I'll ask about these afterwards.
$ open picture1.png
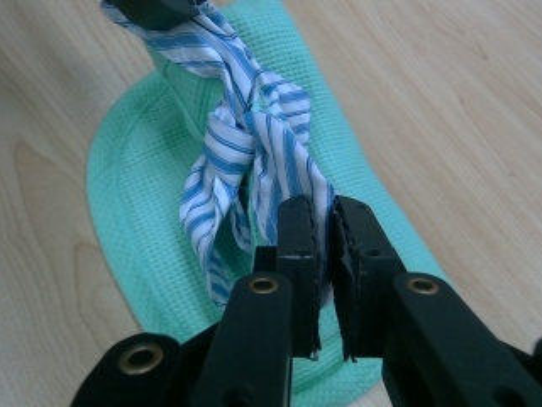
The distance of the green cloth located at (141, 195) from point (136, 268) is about 3.2 cm.
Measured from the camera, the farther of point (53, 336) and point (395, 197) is point (395, 197).
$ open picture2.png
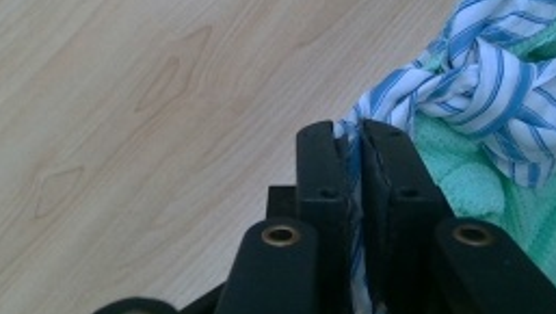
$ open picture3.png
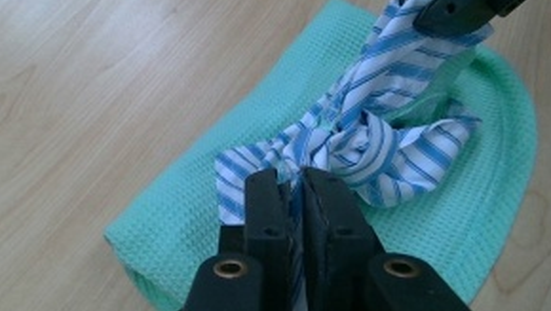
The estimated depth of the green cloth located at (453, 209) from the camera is 16.8 cm.
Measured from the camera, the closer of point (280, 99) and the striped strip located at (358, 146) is the striped strip located at (358, 146).
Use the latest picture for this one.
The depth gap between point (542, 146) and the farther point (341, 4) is 3.4 cm.
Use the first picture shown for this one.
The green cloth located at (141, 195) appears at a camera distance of 16.3 cm.
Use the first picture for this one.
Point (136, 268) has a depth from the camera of 14.9 cm.
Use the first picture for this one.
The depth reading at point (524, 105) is 23.5 cm.
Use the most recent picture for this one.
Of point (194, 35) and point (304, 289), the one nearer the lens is point (304, 289).
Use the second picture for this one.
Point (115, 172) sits 23.0 cm from the camera.
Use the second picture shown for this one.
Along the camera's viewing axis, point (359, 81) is 23.2 cm out.
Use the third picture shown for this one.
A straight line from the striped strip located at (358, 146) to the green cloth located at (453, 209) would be 7.8 cm long.
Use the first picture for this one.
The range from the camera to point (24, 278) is 14.3 cm.
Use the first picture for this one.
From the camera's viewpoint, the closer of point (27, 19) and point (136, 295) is point (136, 295).
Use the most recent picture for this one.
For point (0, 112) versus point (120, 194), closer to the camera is point (120, 194).
